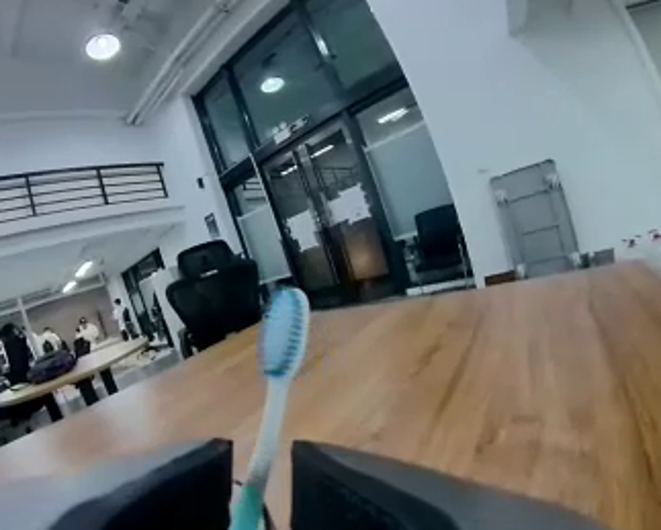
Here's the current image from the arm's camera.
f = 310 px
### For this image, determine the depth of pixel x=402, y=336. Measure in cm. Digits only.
51.8

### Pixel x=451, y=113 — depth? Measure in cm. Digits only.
313.0

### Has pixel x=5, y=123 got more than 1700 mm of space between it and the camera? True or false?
true

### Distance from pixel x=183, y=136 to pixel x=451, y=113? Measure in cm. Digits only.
448.5

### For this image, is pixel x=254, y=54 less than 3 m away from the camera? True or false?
false

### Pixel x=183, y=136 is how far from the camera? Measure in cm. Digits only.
508.2

